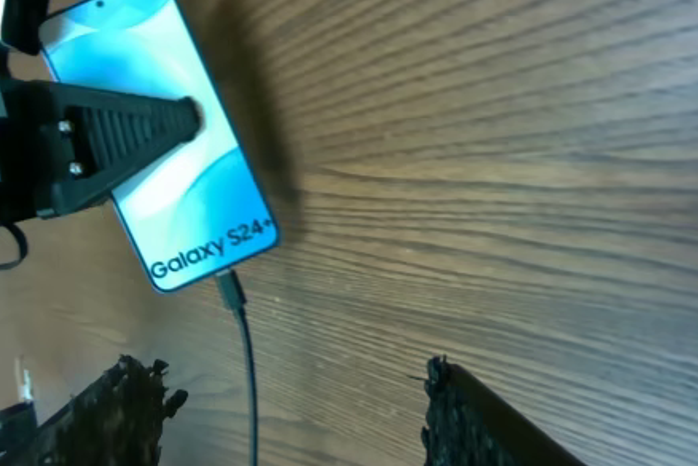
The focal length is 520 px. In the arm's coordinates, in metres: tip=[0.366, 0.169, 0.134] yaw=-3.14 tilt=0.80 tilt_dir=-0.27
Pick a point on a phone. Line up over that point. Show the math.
Phone: at (118, 43)
Going straight down, the gripper lands at: (571, 229)
Error right in the picture ≈ -0.210 m
Error up in the picture ≈ 0.071 m
Picture right, in the arm's axes = (cos(yaw), sin(yaw)) = (cos(-3.14), sin(-3.14)) = (-1.000, -0.002)
Picture up, in the arm's axes = (-sin(yaw), cos(yaw)) = (0.002, -1.000)
Move = error right × picture right + error up × picture up = -0.210 × (-1.000, -0.002) + 0.071 × (0.002, -1.000) = (0.210, -0.071) m
New position = tip + move = (0.366, 0.169) + (0.210, -0.071) = (0.576, 0.098) m
Length of the move = √(0.210² + (-0.071)²) = 0.222 m
Lined up before the move (within 0.02 m)? 0.222 ≥ 0.02, so no
